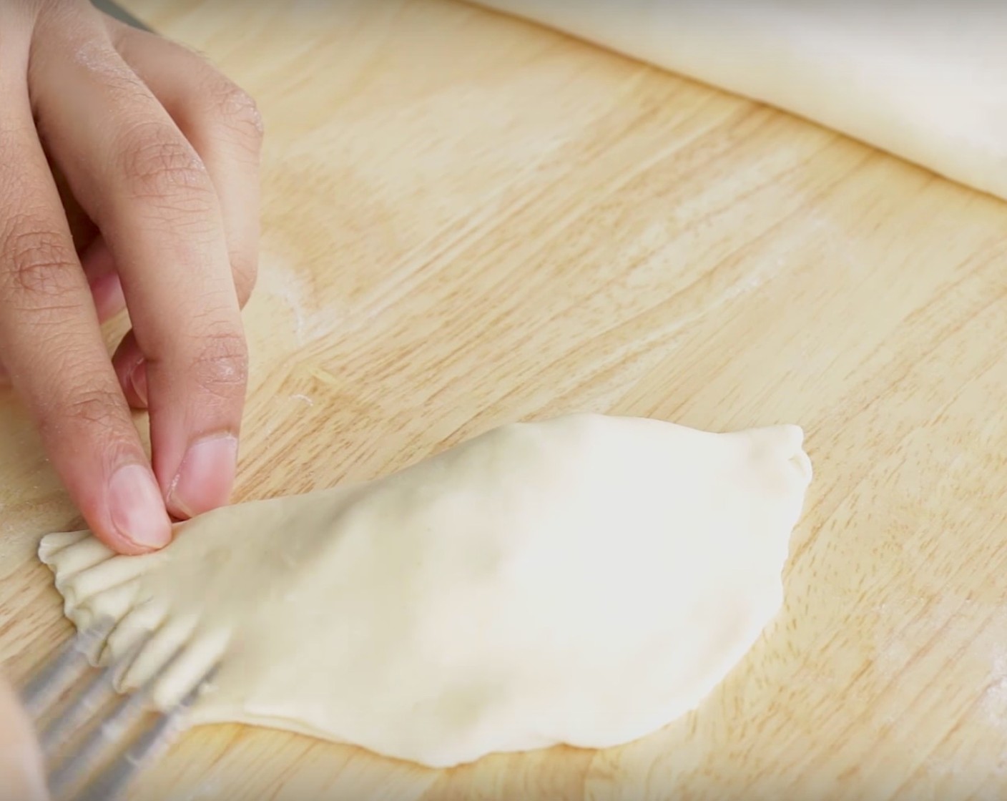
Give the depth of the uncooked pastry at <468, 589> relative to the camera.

about 28.8 cm

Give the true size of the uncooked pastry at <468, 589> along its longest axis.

about 11.5 cm

